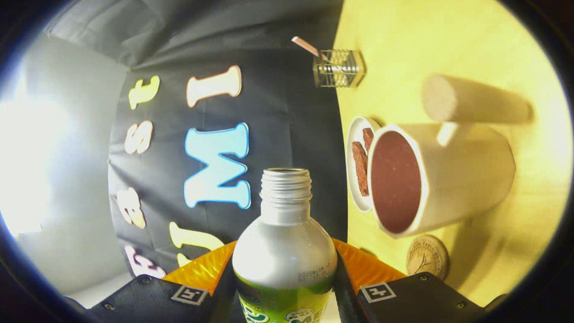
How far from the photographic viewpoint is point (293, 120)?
68.8 centimetres

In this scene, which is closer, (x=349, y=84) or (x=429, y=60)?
(x=429, y=60)

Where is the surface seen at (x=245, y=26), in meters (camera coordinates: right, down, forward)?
(-0.187, -0.711, 0.696)

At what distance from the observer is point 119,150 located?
859 mm

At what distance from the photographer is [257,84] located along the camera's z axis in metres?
0.738

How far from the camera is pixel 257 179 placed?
0.672 meters

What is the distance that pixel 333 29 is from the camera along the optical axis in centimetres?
66.2

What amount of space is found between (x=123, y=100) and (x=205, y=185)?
1011mm

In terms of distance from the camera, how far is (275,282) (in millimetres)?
83

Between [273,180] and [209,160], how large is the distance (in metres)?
0.676

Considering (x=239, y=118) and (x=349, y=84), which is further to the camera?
(x=239, y=118)

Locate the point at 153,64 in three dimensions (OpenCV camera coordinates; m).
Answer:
(-0.846, -0.709, 0.898)

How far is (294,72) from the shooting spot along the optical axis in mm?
721

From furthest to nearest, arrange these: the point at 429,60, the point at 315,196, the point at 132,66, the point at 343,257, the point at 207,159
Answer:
the point at 132,66 > the point at 207,159 > the point at 315,196 > the point at 429,60 > the point at 343,257

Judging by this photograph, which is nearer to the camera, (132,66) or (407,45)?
(407,45)

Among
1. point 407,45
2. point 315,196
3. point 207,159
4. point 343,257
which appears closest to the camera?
point 343,257

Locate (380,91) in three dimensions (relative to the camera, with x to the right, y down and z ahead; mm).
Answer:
(163, -142, 301)

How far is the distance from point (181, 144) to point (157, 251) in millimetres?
603

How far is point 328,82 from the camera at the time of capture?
404 millimetres

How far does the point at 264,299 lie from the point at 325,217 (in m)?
0.564

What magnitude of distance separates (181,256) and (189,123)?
0.667 m

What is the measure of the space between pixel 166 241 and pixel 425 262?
93.2cm

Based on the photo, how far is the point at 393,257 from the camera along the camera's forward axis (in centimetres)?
25.4
